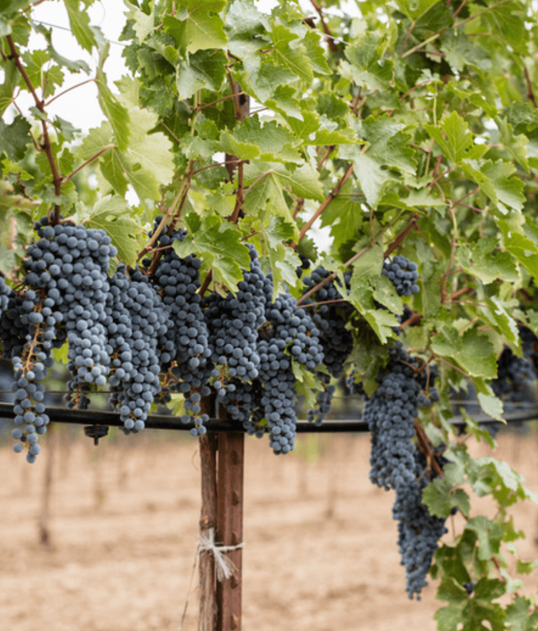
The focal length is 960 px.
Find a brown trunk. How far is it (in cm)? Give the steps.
Position in the image: (47, 490)
Endpoints: (43, 544), (51, 425)
Apparent size = √((51 − 43)² + (544 − 425)²) = 119 px
Physical size ≈ 51.3 cm
Depth = focal length × physical size ÷ apparent size = 960 × 51.3 ÷ 119 = 413.8 cm
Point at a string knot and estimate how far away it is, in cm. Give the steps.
Position in the image: (217, 554)
Endpoints: (204, 533), (232, 574)
Apparent size = √((232 − 204)² + (574 − 533)²) = 50 px
Physical size ≈ 6.8 cm
Depth = focal length × physical size ÷ apparent size = 960 × 6.8 ÷ 50 = 130.6 cm
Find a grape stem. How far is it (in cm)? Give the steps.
Position in the image: (43, 125)
Endpoints: (9, 35), (58, 221)
Apparent size = √((58 − 9)² + (221 − 35)²) = 192 px
Physical size ≈ 20.2 cm
Depth = focal length × physical size ÷ apparent size = 960 × 20.2 ÷ 192 = 101.0 cm
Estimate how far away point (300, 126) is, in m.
1.131
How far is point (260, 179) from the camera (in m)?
1.169
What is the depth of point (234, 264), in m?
1.098
